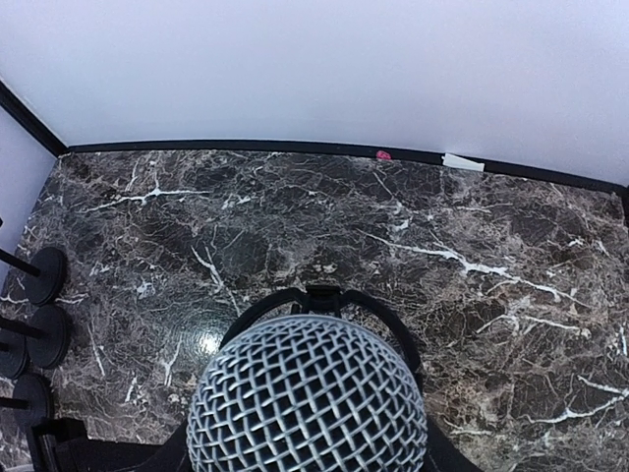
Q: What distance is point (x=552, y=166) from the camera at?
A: 41.4 centimetres or so.
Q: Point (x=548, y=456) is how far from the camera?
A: Somewhere near 26.1 centimetres.
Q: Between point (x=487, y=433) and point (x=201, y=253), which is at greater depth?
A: The more distant is point (x=201, y=253).
